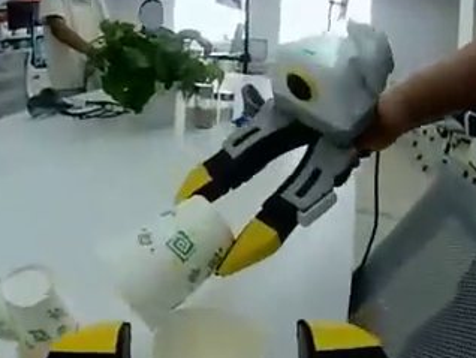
For a two-finger grasp, how wide is the paper cup at pixel (165, 261)?
approx. 5.3 cm
Quick one: depth of the paper cup at pixel (165, 261)?
approx. 19.0 cm
